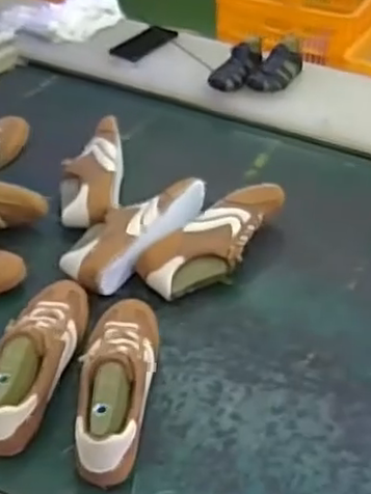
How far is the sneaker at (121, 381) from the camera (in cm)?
82.7
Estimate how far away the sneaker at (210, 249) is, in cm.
104.9
